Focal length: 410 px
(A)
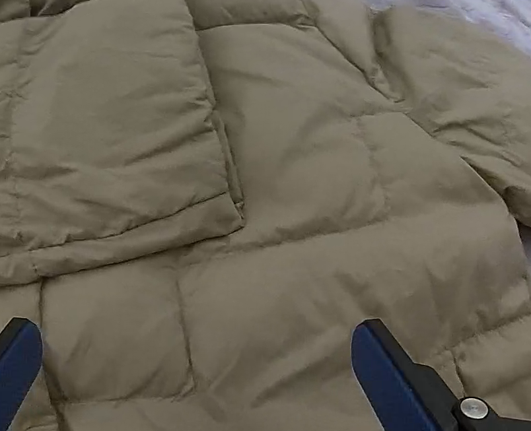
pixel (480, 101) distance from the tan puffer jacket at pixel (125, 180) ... 8.4 inches.
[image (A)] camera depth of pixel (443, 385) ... 3.2 inches.
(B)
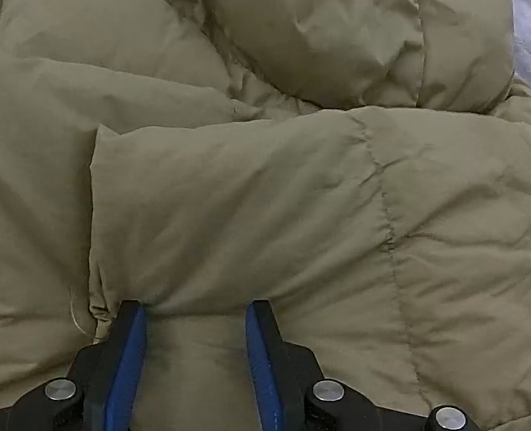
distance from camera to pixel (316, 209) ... 4.5 inches.
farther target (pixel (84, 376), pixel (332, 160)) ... Pixel (332, 160).
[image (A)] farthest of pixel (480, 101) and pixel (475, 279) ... Pixel (480, 101).
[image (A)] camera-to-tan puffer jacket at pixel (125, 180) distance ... 6.3 inches.
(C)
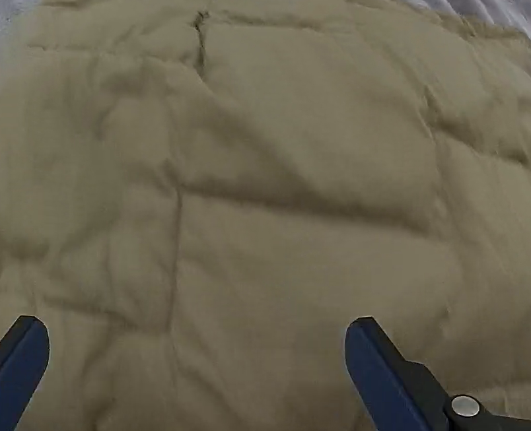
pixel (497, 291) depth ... 6.3 inches.
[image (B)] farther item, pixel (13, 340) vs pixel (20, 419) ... Pixel (13, 340).
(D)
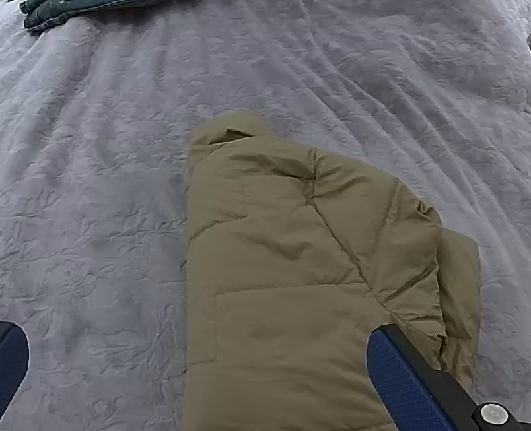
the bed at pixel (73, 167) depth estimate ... 20.6 inches.
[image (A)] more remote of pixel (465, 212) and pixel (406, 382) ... Pixel (465, 212).
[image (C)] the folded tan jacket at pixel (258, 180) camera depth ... 6.4 inches.
